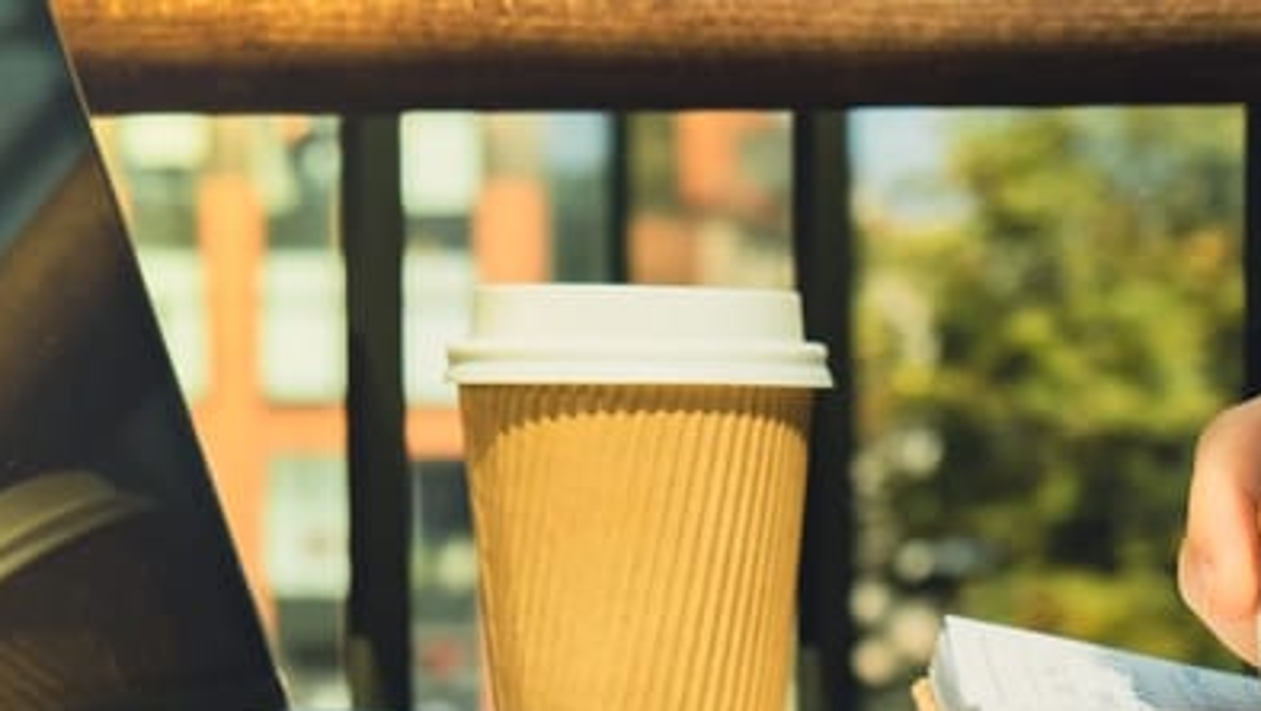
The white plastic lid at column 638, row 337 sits 102.5 centimeters from the camera.
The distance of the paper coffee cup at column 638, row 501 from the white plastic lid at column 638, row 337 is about 4.2 centimeters.
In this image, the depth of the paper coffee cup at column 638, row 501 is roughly 104.0 centimeters.
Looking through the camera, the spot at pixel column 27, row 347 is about 95.9 centimeters away.
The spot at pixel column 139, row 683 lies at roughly 96.2 centimeters from the camera.
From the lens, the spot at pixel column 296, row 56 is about 119.6 centimeters away.
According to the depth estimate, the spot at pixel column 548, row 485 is 104.1 centimeters from the camera.
